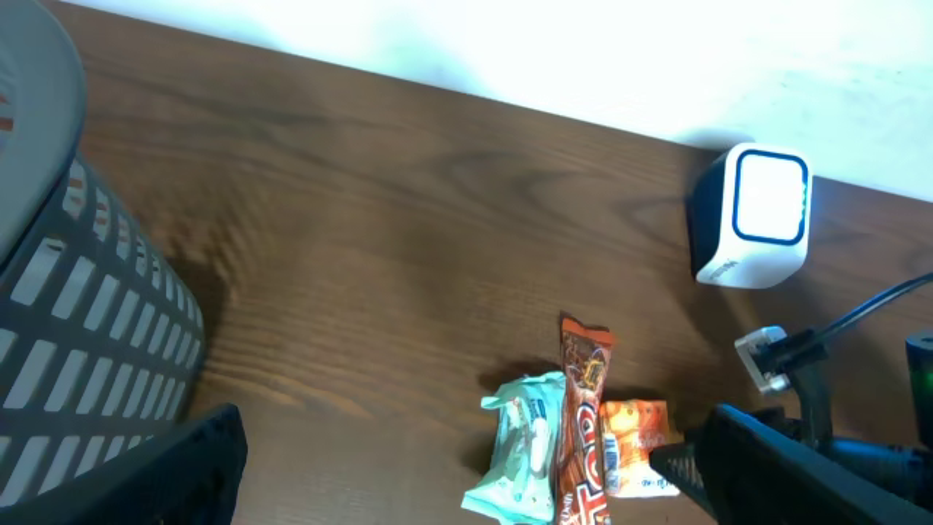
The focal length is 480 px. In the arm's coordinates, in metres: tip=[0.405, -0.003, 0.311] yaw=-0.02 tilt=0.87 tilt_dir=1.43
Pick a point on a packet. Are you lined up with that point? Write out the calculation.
Packet: at (510, 496)
Going straight down, the gripper lands at: (407, 455)
Gap right in the image ≈ 0.077 m
Gap up in the image ≈ -0.027 m
Image right, in the arm's axes = (cos(yaw), sin(yaw)) = (cos(-0.02), sin(-0.02)) = (1.000, -0.020)
Image up, in the arm's axes = (-sin(yaw), cos(yaw)) = (0.020, 1.000)
Move = gap right × image right + gap up × image up = 0.077 × (1.000, -0.020) + (-0.027) × (0.020, 1.000) = (0.076, -0.029) m
Target = tip + move = (0.405, -0.003) + (0.076, -0.029) = (0.481, -0.032) m
Length of the move = √(0.076² + (-0.029)²) = 0.081 m
Lined up (within 0.02 m)? 0.081 ≥ 0.02, so no
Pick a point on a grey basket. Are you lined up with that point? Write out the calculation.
Grey basket: at (102, 321)
Going straight down, the gripper lands at: (407, 455)
Gap right in the image ≈ -0.156 m
Gap up in the image ≈ 0.054 m
Image right, in the arm's axes = (cos(yaw), sin(yaw)) = (cos(-0.02), sin(-0.02)) = (1.000, -0.020)
Image up, in the arm's axes = (-sin(yaw), cos(yaw)) = (0.020, 1.000)
Move = gap right × image right + gap up × image up = -0.156 × (1.000, -0.020) + 0.054 × (0.020, 1.000) = (-0.155, 0.057) m
Target = tip + move = (0.405, -0.003) + (-0.155, 0.057) = (0.250, 0.054) m
Length of the move = √((-0.155)² + 0.057²) = 0.165 m
Lined up (within 0.02 m)? 0.165 ≥ 0.02, so no
